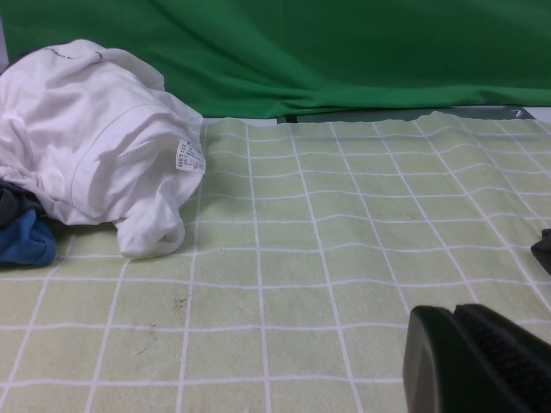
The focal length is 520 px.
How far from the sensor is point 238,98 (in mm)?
630

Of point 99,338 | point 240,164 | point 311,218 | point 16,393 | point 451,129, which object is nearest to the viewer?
point 16,393

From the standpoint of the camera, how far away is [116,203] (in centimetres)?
38.8

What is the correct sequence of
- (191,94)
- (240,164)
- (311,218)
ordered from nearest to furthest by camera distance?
(311,218) → (240,164) → (191,94)

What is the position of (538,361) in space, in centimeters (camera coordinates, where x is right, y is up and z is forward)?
(4.6, -2.7, 9.4)

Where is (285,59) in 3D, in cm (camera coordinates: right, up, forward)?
(1.2, 17.4, 61.7)

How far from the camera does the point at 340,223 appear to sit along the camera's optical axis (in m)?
0.42

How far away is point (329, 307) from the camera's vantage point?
338 millimetres

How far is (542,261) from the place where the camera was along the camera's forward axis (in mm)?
385

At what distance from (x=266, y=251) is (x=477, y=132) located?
31.7 cm

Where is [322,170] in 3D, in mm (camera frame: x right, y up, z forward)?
(45, 35, 498)

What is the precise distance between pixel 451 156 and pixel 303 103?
0.18 meters

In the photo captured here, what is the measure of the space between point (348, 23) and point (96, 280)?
16.36 inches

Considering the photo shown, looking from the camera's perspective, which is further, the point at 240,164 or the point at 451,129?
the point at 451,129

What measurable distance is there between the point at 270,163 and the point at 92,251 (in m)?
0.20

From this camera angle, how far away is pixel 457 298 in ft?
1.16

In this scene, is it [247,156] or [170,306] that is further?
[247,156]

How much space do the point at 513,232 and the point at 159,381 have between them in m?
0.29

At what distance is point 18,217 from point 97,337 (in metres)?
0.11

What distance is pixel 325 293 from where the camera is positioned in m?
0.35

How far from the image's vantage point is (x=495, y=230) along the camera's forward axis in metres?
0.42

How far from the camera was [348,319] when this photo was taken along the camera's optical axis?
0.33 m

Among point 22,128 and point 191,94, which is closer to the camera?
point 22,128
